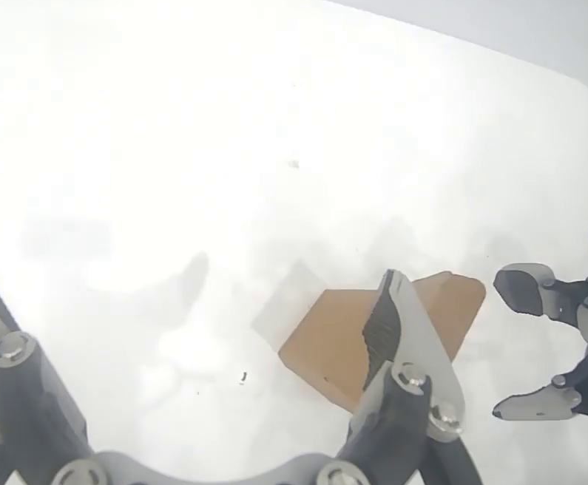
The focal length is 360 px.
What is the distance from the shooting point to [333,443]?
35.0cm

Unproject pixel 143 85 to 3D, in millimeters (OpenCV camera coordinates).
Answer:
(-133, -143, 301)

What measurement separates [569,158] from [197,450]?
1.902 feet

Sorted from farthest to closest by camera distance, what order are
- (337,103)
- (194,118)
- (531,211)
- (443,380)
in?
(531,211)
(337,103)
(194,118)
(443,380)

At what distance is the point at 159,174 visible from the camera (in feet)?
0.984

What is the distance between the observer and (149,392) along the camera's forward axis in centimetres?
28.0

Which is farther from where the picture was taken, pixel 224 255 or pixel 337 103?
pixel 337 103

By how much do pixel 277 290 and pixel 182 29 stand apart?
26.3 cm

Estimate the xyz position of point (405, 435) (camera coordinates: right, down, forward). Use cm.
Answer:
(2.3, 4.0, 7.7)

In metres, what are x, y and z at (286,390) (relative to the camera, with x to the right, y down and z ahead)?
(-0.006, 0.140, 0.334)

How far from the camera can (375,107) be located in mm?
402

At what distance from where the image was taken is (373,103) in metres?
0.402

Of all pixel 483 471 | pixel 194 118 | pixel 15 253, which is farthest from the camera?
pixel 483 471

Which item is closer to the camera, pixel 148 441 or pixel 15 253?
pixel 15 253

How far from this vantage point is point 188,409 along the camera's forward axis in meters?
0.293

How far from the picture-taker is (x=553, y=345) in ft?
1.596

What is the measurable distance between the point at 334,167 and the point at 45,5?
12.06 inches

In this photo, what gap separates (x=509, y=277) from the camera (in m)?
0.350

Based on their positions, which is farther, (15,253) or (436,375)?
(15,253)

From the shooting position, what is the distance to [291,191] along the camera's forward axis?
353 millimetres

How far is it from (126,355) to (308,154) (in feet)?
0.837

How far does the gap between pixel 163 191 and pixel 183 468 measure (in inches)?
9.64

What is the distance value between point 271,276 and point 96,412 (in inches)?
7.62
